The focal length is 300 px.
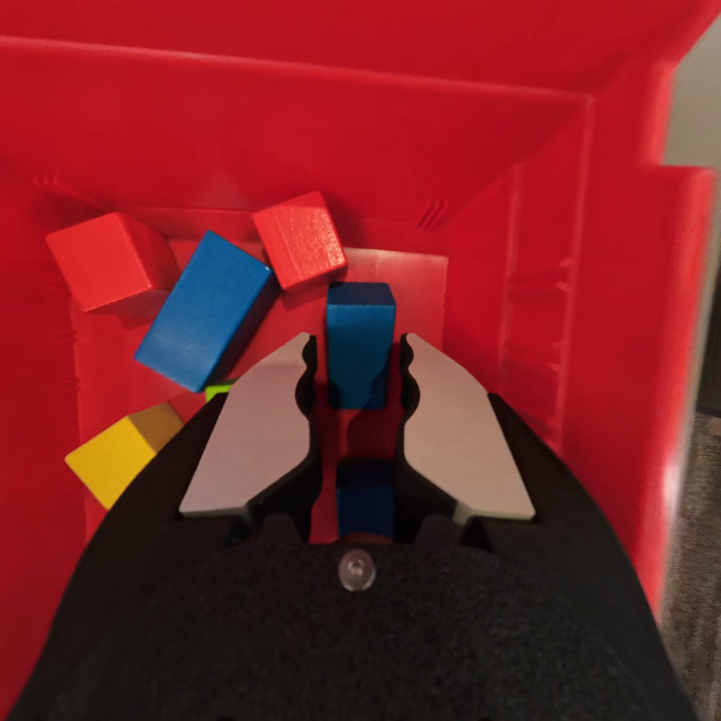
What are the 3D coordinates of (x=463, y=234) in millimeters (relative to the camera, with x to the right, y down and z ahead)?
(47, -57, 138)

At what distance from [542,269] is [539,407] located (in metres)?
0.044

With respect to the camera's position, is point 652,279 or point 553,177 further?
point 553,177

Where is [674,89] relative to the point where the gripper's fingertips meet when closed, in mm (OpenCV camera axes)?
(165, -131, 14)

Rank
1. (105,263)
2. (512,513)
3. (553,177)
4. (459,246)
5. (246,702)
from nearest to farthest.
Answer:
(246,702)
(512,513)
(553,177)
(105,263)
(459,246)

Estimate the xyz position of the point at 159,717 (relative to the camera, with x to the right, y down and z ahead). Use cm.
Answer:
(-2.4, 4.3, 3.6)

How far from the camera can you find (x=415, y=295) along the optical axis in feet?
0.516

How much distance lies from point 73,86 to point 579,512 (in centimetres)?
15.7

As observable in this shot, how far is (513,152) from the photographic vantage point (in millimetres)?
97

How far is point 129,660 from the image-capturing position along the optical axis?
40mm

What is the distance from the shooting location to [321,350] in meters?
0.156

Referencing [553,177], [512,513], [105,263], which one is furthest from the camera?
[105,263]

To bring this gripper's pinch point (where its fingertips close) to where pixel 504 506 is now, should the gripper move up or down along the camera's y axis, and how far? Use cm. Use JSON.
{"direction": "down", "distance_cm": 4.0}

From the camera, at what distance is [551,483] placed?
0.067 m

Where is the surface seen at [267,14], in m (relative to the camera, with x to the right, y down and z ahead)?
(-0.019, -0.069, 0.060)

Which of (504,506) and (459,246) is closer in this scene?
(504,506)

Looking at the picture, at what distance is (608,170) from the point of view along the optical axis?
74 mm

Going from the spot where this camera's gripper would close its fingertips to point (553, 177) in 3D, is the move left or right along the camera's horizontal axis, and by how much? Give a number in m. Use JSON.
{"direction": "right", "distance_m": 0.058}

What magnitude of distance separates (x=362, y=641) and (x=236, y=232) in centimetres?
15.7

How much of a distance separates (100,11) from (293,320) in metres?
0.107

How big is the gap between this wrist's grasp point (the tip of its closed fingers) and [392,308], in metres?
0.023

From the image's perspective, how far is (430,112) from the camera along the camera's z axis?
8.4 cm

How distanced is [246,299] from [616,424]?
4.92 inches

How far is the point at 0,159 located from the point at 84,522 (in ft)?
0.527

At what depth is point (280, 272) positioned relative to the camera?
123 millimetres

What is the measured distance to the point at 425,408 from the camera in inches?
3.43
